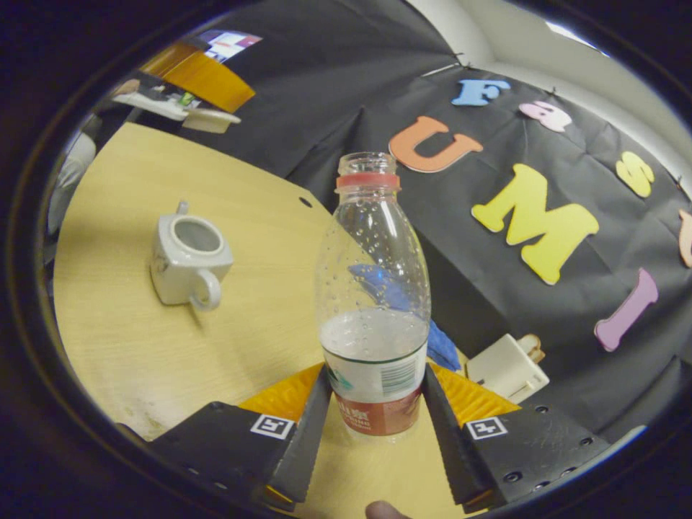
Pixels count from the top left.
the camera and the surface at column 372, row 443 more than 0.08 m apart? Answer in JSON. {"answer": true}
